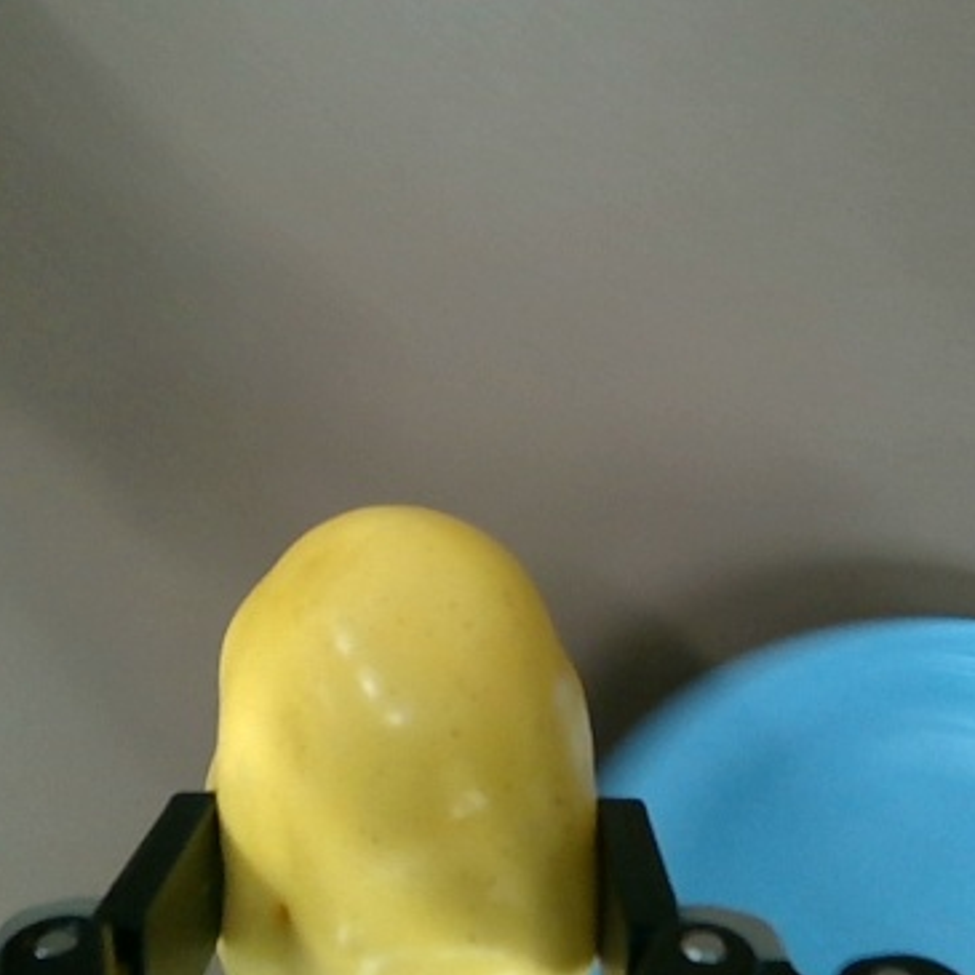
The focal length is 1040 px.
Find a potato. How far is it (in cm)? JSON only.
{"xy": [402, 775], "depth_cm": 13.2}
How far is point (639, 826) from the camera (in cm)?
14.3
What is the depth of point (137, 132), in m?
0.28
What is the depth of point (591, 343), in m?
0.28
